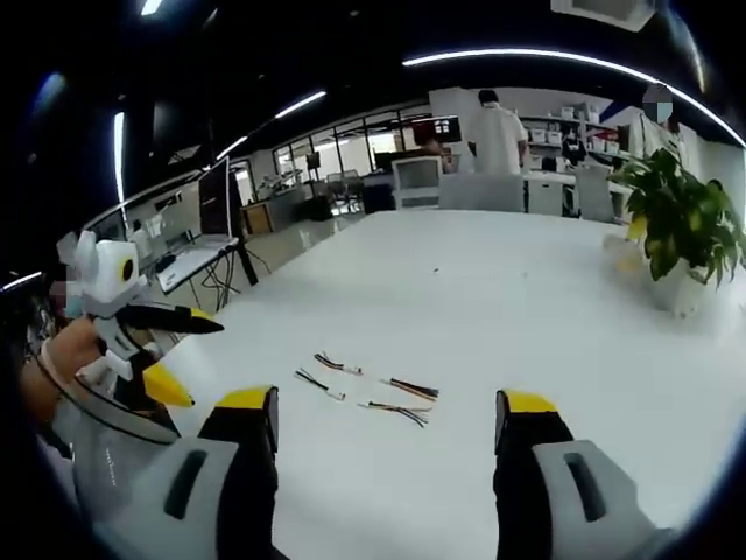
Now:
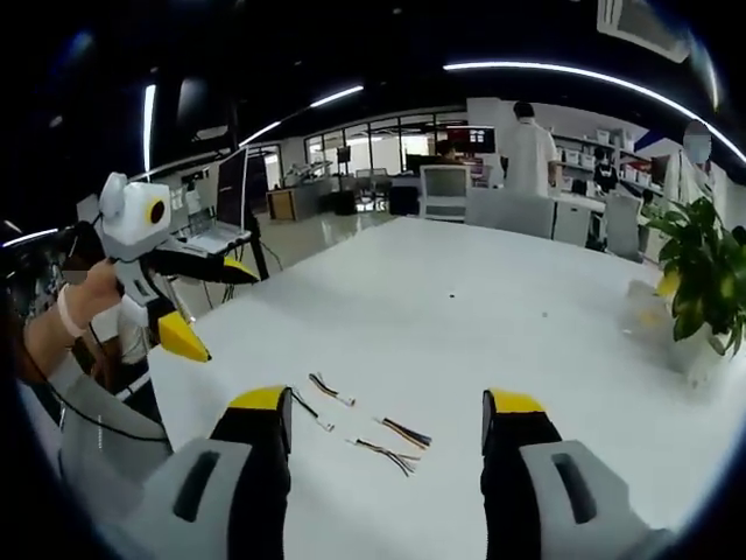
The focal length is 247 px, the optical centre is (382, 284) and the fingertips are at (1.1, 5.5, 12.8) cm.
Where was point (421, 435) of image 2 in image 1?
[428, 389]
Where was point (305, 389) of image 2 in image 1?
[312, 367]
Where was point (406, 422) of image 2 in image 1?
[411, 380]
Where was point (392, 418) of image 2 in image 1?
[398, 378]
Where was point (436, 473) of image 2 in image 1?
[448, 423]
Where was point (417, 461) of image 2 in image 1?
[428, 411]
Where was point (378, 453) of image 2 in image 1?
[389, 411]
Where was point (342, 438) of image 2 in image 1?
[353, 403]
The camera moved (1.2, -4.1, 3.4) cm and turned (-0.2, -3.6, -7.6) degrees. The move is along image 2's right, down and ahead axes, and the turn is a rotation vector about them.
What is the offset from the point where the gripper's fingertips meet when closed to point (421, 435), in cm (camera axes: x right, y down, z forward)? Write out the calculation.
Match in image 1: (428, 389)
Lens distortion: too large to triangulate
Depth by eye ≈ 25.5 cm
Right of the camera ≈ 4.7 cm
Down from the camera ≈ 18.2 cm
Offset = (right, down, depth) - fingertips = (4.7, 18.2, 25.5) - (1.1, 5.5, 12.8) = (3.6, 12.7, 12.7) cm
Would closing now pinch that exact spot? no
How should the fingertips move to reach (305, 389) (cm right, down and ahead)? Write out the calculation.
Match in image 1: (312, 367)
Lens distortion: too large to triangulate
Depth by eye ≈ 33.1 cm
Right of the camera ≈ -11.3 cm
Down from the camera ≈ 15.5 cm
Offset = (right, down, depth) - fingertips = (-11.3, 15.5, 33.1) - (1.1, 5.5, 12.8) = (-12.4, 10.0, 20.3) cm
Would closing now pinch that exact spot? no
